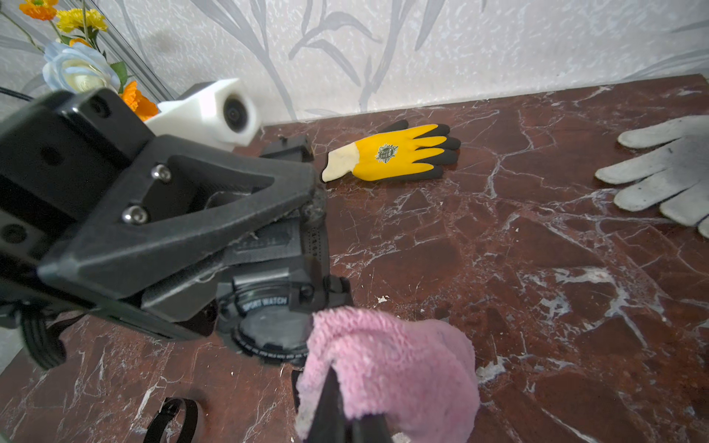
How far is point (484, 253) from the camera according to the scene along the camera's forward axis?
32.2 centimetres

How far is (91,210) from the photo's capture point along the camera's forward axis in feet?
0.300

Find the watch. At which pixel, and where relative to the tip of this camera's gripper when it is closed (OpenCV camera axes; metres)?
[268,329], offset (-0.029, -0.014, -0.003)

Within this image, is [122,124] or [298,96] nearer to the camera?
[122,124]

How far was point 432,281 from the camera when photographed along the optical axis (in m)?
0.323

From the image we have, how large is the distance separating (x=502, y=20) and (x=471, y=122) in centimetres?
15.2

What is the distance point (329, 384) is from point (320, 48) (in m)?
0.605

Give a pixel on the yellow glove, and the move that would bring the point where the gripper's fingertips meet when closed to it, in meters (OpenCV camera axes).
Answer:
[391,153], offset (0.079, -0.166, 0.344)

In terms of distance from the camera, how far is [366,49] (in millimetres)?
506

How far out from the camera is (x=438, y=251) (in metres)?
0.342

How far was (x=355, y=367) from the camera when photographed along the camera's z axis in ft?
0.232

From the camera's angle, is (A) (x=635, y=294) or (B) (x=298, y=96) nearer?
(A) (x=635, y=294)

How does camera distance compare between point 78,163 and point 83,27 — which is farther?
point 83,27

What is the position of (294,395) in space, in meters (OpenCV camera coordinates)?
(-0.062, 0.191, 0.297)

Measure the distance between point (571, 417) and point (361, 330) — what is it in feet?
0.896

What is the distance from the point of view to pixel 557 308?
267 mm

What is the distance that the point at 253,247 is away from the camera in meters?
0.090

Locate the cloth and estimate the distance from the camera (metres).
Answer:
[387,368], 0.073 metres

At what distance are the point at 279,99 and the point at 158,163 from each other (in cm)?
63.1

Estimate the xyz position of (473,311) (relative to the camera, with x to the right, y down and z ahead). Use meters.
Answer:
(0.148, 0.096, 0.291)
